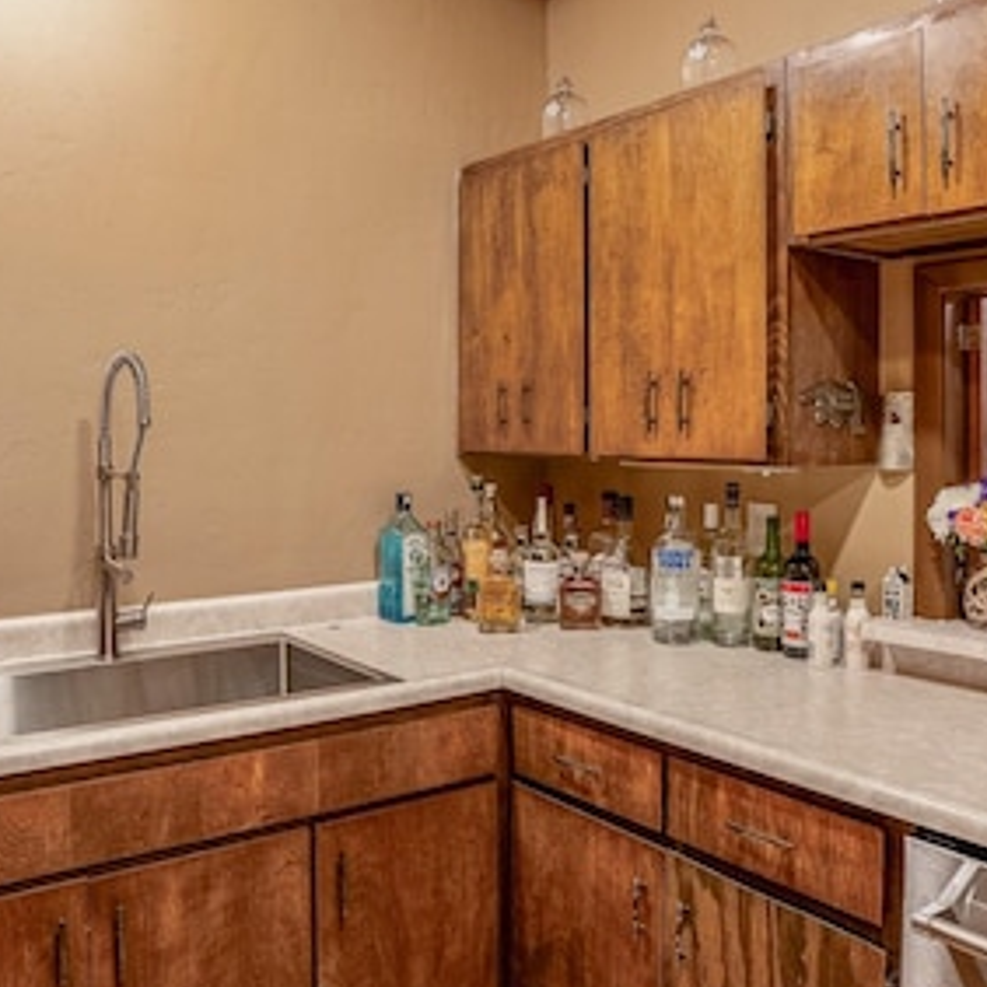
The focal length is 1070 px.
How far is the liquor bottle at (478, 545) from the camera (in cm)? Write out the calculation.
Endpoints: (485, 478), (468, 613)
Actual size ≈ 34.8 cm
Size in the image = √((485 − 468)² + (613 − 478)²) = 136 px
Depth = focal length × actual size / size in the image = 1070 × 34.8 / 136 = 273.8 cm
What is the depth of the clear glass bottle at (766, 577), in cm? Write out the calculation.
Endpoints: (768, 505), (765, 650)
Actual size ≈ 31.4 cm
Size in the image = √((768 − 765)² + (650 − 505)²) = 145 px
Depth = focal length × actual size / size in the image = 1070 × 31.4 / 145 = 231.7 cm
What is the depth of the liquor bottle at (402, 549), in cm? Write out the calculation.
Endpoints: (401, 490), (396, 624)
Actual size ≈ 33.7 cm
Size in the image = √((401 − 396)² + (624 − 490)²) = 134 px
Depth = focal length × actual size / size in the image = 1070 × 33.7 / 134 = 269.1 cm
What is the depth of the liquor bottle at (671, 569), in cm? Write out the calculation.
Endpoints: (676, 495), (672, 643)
Actual size ≈ 33.1 cm
Size in the image = √((676 − 672)² + (643 − 495)²) = 148 px
Depth = focal length × actual size / size in the image = 1070 × 33.1 / 148 = 239.3 cm
